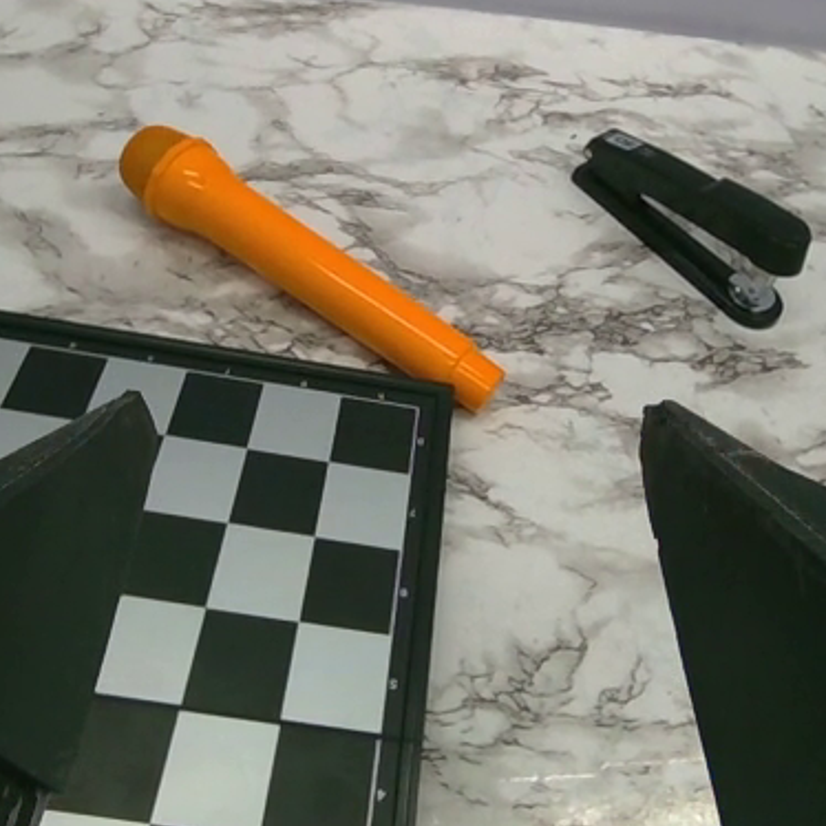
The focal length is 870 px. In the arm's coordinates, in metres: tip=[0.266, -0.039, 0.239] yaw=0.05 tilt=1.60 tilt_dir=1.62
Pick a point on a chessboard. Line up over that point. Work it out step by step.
Chessboard: pixel (263, 668)
Spot straight below the gripper: (324, 753)
Gap right in the image ≈ -0.025 m
Gap up in the image ≈ 0.028 m
Image right, in the arm's axes = (cos(yaw), sin(yaw)) = (cos(0.05), sin(0.05)) = (0.999, 0.050)
Image up, in the arm's axes = (-sin(yaw), cos(yaw)) = (-0.050, 0.999)
Move = gap right × image right + gap up × image up = -0.025 × (0.999, 0.050) + 0.028 × (-0.050, 0.999) = (-0.026, 0.027) m
Target = tip + move = (0.266, -0.039) + (-0.026, 0.027) = (0.240, -0.012) m
Length of the move = √((-0.026)² + 0.027²) = 0.037 m
Lined up already (within 0.02 m)? 0.037 ≥ 0.02, so no
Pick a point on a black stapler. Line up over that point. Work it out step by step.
Black stapler: pixel (668, 202)
Spot straight below the gripper: (324, 753)
Gap right in the image ≈ 0.175 m
Gap up in the image ≈ 0.297 m
Image right, in the arm's axes = (cos(yaw), sin(yaw)) = (cos(0.05), sin(0.05)) = (0.999, 0.050)
Image up, in the arm's axes = (-sin(yaw), cos(yaw)) = (-0.050, 0.999)
Move = gap right × image right + gap up × image up = 0.175 × (0.999, 0.050) + 0.297 × (-0.050, 0.999) = (0.160, 0.305) m
Target = tip + move = (0.266, -0.039) + (0.160, 0.305) = (0.426, 0.266) m
Length of the move = √(0.160² + 0.305²) = 0.344 m
Lined up already (within 0.02 m)? 0.344 ≥ 0.02, so no
